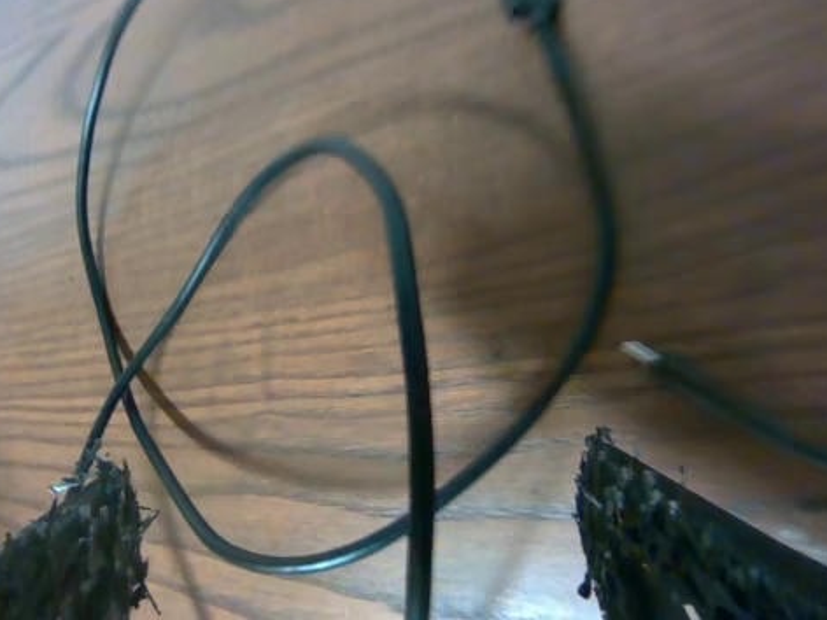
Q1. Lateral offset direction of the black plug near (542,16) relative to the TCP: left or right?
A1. right

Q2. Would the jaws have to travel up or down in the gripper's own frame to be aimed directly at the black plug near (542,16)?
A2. up

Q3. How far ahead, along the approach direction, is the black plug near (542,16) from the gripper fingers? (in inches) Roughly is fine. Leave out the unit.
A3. 4

